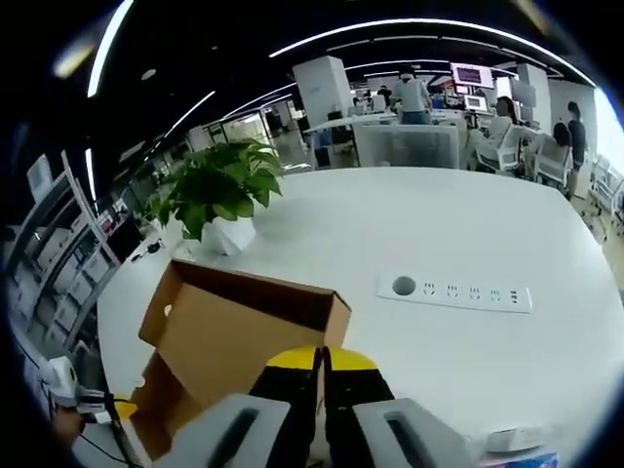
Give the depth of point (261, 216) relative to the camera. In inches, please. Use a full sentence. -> The camera is separated from point (261, 216) by 26.9 in.
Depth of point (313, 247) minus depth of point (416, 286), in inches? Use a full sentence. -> The front-to-back separation from point (416, 286) back to point (313, 247) is 6.1 in.
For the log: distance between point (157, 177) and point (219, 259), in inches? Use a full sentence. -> The distance of point (157, 177) from point (219, 259) is about 242.9 in.
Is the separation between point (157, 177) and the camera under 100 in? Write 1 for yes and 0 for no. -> 0
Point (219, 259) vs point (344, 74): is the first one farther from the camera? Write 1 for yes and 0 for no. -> 0
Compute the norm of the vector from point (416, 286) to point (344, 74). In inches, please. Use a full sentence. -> Taking depth into account, point (416, 286) and point (344, 74) are 231.3 in apart.
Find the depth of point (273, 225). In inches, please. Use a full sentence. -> Seen from the camera, point (273, 225) lies at a depth of 24.1 in.
